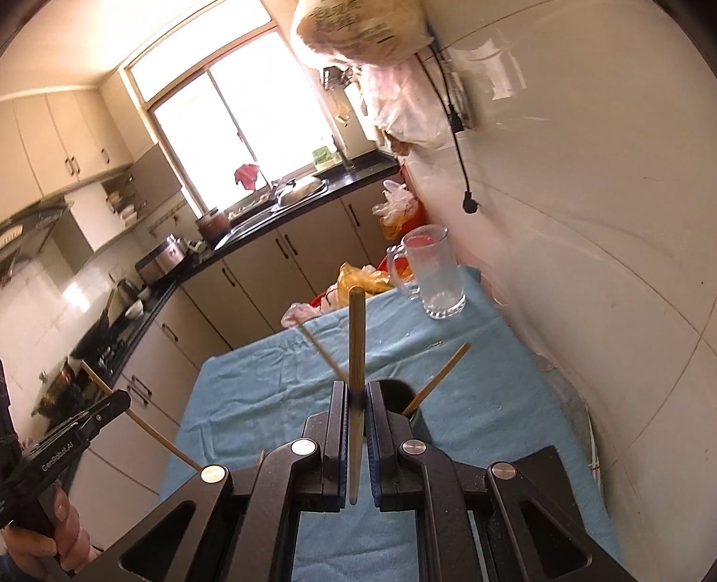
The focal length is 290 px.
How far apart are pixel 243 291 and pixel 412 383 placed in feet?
4.721

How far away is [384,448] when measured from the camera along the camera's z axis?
0.076m

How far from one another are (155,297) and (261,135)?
1283 mm

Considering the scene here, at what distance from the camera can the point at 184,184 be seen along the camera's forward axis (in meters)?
1.797

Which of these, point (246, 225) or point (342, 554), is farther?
point (246, 225)

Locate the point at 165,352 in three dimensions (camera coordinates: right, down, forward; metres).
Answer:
(-0.993, 0.300, 1.237)

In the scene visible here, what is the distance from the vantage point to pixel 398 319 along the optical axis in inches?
21.95

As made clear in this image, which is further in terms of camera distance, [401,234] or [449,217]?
[401,234]

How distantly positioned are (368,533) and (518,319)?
60.2cm

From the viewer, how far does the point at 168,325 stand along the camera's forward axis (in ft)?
4.380

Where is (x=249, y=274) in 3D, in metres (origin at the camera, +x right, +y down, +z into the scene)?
(-0.622, -0.100, 1.581)

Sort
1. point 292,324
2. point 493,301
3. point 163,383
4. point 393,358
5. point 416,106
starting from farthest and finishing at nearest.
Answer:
point 163,383 > point 292,324 > point 493,301 > point 416,106 > point 393,358

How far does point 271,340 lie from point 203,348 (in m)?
1.185

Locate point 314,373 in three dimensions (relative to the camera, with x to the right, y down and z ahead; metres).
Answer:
(-0.081, 0.152, 0.521)

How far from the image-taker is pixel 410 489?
6.0cm

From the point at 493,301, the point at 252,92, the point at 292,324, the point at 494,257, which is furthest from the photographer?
the point at 252,92

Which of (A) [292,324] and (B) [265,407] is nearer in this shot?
(B) [265,407]

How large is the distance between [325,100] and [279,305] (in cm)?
134.3

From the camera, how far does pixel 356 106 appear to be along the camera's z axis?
1431 mm

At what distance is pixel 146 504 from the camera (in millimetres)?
679

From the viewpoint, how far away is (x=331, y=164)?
182.8cm

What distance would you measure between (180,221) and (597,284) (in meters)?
2.334

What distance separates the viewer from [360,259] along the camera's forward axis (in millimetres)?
1604
